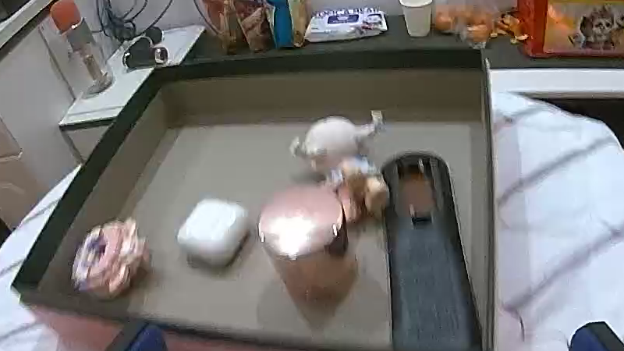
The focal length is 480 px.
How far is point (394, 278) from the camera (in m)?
0.267
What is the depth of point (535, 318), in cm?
24.6
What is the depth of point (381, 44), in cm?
108.1
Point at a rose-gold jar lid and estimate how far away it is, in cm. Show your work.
Position in the image: (302, 220)
Opposite edges: (259, 233), (341, 209)
Size in pixels = √((341 - 259)² + (233 - 209)²) = 85 px
Actual size ≈ 4.5 cm
Distance = focal length · actual size / size in pixels = 480 · 4.5 / 85 = 25.4 cm
